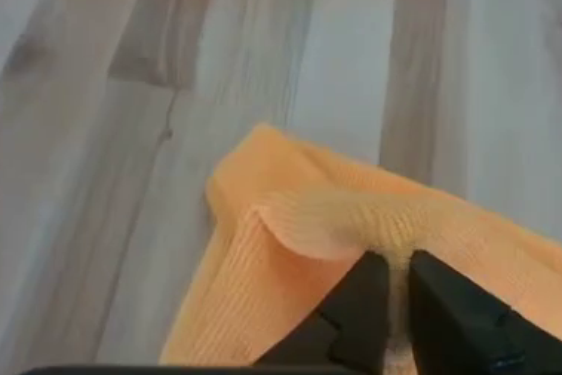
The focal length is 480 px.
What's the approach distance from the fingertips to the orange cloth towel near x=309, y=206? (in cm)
approximately 4.5 cm
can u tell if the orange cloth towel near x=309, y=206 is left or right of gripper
left
